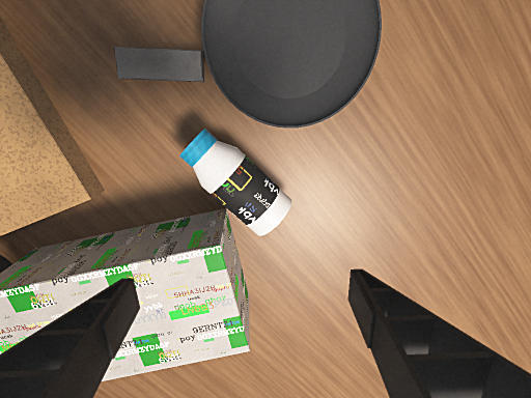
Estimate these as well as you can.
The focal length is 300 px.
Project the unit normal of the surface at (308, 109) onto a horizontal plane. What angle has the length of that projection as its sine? approx. 27 deg
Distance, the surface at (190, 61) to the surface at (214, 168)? approx. 3.3 in
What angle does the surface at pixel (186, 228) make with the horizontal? approx. 90 deg
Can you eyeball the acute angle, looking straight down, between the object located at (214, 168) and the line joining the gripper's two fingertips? approx. 47 deg
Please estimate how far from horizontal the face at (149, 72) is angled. approx. 0 deg
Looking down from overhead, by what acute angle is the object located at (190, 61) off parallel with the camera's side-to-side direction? approx. 2 deg
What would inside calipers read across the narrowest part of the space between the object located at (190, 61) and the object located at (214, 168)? approx. 1.4 in
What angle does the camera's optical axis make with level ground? approx. 71 deg
